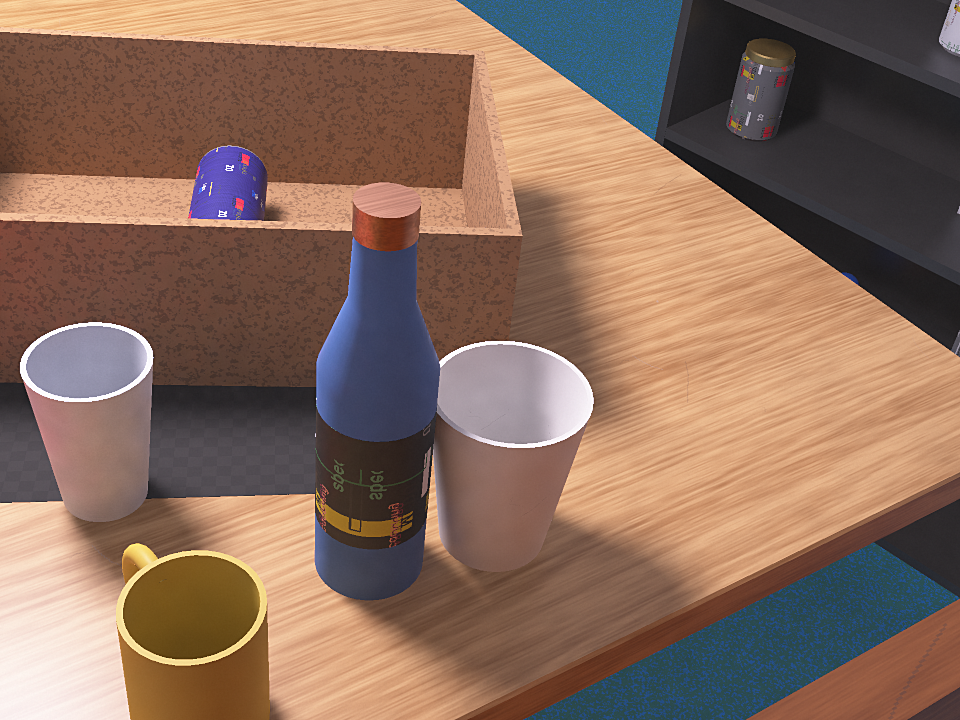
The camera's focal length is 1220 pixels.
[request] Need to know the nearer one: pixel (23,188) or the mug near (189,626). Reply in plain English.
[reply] Of pixel (23,188) and the mug near (189,626), nearest the camera position is the mug near (189,626).
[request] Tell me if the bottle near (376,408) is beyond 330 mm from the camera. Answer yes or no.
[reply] Yes
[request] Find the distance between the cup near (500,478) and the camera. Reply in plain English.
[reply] The distance between the lens and the cup near (500,478) is 619 mm.
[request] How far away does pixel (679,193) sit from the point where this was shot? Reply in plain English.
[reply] From where the picture was taken, pixel (679,193) is about 1028 mm away.
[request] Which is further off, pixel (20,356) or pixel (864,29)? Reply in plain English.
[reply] Of the two, pixel (20,356) and pixel (864,29), the farther is pixel (864,29).
